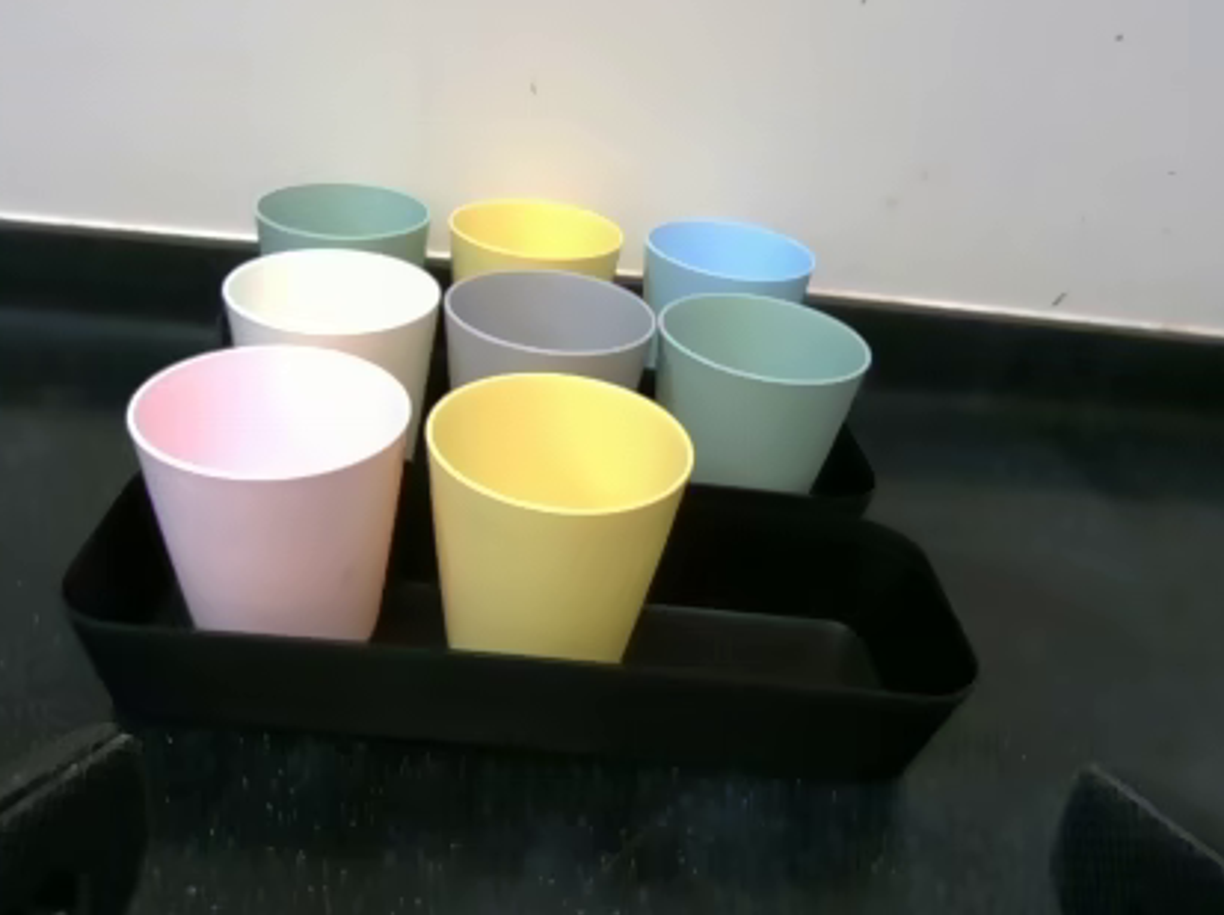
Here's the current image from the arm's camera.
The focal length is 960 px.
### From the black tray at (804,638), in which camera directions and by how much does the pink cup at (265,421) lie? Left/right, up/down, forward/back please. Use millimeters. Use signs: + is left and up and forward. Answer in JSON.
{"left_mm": 179, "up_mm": 73, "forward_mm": -48}

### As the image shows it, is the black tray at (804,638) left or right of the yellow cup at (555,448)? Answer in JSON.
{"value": "right"}

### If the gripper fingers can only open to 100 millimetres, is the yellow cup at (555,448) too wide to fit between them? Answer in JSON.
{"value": false}

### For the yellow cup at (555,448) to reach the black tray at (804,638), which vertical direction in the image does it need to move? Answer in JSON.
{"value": "down"}

